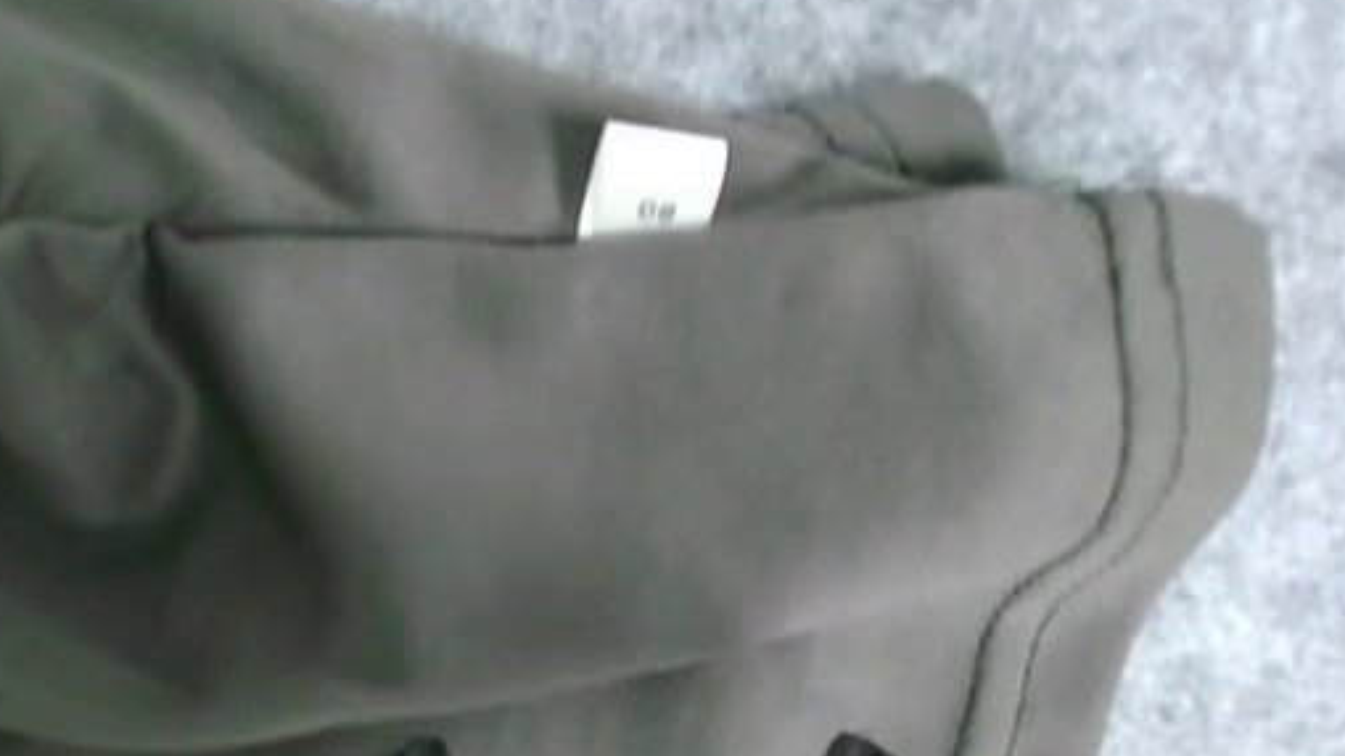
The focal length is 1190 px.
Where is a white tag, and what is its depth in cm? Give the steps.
Position in the image: (659, 181)
Edges: (591, 177), (716, 198)
Apparent span = √((716 − 591)² + (198 − 177)²) = 127 px
Real span ≈ 1.6 cm
Depth = focal length × real span ÷ apparent span = 1190 × 1.6 ÷ 127 = 15.0 cm
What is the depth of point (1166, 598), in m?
0.160
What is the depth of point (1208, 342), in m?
0.152
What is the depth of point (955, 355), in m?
0.145
